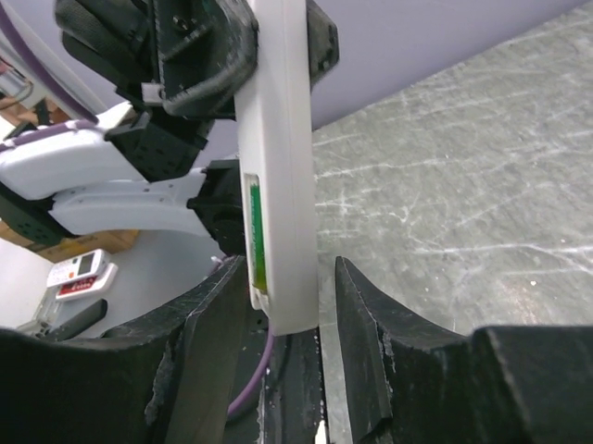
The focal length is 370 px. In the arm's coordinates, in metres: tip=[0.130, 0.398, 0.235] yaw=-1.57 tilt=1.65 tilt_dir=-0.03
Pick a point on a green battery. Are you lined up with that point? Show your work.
Green battery: pixel (258, 253)
Where the gripper would land, going straight down: (290, 264)
Gap right in the image ≈ -0.010 m
Gap up in the image ≈ 0.002 m
Image right, in the arm's axes = (cos(yaw), sin(yaw)) = (cos(-1.57), sin(-1.57)) = (0.001, -1.000)
Image up, in the arm's axes = (-sin(yaw), cos(yaw)) = (1.000, 0.001)
Move = gap right · image right + gap up · image up = -0.010 · (0.001, -1.000) + 0.002 · (1.000, 0.001) = (0.002, 0.010) m
New position = tip + move = (0.130, 0.398) + (0.002, 0.010) = (0.132, 0.408) m
Distance to move = √(0.002² + 0.010²) = 0.010 m
Lined up (within 0.02 m)? 0.010 < 0.02, so yes
